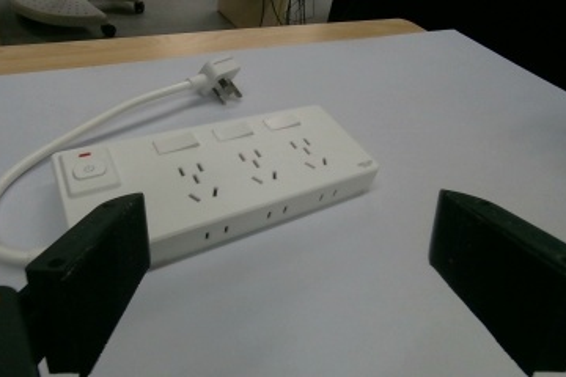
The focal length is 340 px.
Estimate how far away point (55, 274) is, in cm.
6.2
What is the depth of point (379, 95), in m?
0.385
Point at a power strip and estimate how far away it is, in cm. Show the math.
Location: (231, 176)
Opposite edges: (67, 216), (373, 160)
Size in pixels = √((373 - 67)² + (216 - 160)²) = 311 px
Actual size ≈ 21.1 cm
Distance from the camera = focal length · actual size / size in pixels = 340 · 21.1 / 311 = 23.1 cm
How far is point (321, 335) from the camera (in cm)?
18.8
